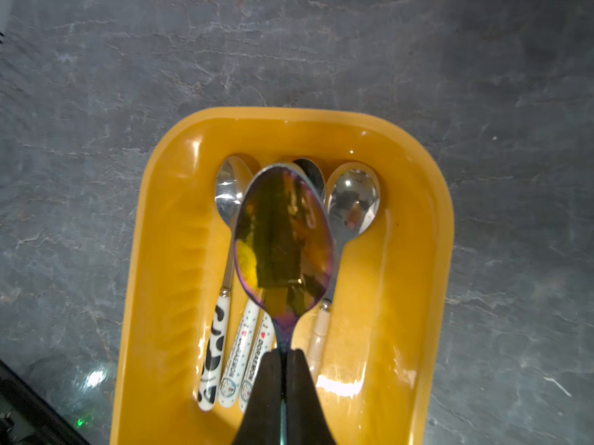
- i need the depth for pixel (443,16)
- Approx. 6.7 inches.
- Is pixel (472,210) nearer to the point the photo was taken from than pixel (268,50)? Write 1 for yes and 0 for no.
- 1
- Check if pixel (40,396) is closer to camera than pixel (367,252). Write 1 for yes and 0 for no.
- 0
- What's the z-distance of pixel (23,349) from the camera?
- Approx. 10.0 inches.
- So how far away from us is pixel (135,204) in this picture?
- Approx. 8.8 inches.
- Not the pixel distance, the real one: how far is pixel (135,204) from pixel (367,252)?
- Approx. 8.2 inches.
